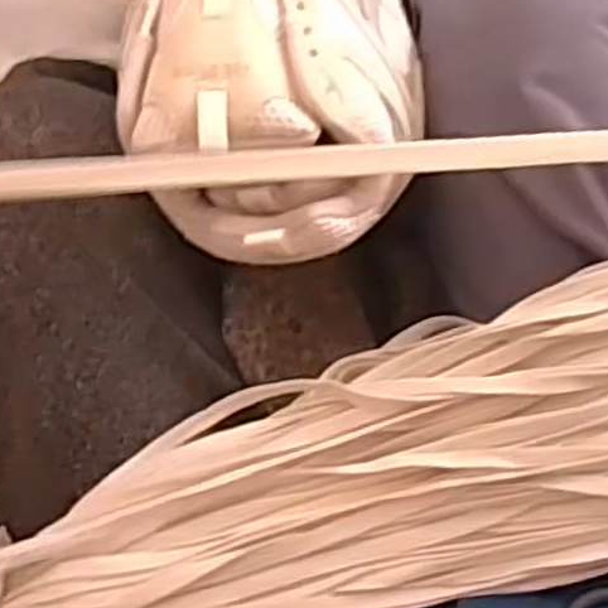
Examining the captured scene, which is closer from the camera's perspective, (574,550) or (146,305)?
(574,550)

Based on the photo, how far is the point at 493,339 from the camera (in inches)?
14.70

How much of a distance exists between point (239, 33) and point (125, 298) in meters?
0.121

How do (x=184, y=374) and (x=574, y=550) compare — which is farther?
(x=184, y=374)

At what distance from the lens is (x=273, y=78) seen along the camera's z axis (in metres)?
0.366

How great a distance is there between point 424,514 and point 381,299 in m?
0.456

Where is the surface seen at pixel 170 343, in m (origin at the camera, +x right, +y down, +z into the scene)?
(-0.058, 0.018, 0.419)

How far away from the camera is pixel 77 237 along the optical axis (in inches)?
15.82

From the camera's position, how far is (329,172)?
33.2 cm

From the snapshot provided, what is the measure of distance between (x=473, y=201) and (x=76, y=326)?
177mm

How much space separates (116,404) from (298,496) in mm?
92

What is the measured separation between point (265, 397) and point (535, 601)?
14.1cm

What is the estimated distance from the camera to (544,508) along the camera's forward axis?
1.177ft

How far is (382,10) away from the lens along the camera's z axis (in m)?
0.422

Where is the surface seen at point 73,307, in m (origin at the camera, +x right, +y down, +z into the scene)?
(-0.096, 0.002, 0.401)

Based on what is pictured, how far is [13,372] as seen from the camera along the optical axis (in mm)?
408

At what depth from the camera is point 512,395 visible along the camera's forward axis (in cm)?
36.5

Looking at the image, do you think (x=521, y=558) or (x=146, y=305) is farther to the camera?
(x=146, y=305)

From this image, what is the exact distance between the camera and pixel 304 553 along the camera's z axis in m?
0.365

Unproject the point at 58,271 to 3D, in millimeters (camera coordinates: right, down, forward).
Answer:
(-102, -13, 399)

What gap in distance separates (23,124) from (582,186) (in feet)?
0.766
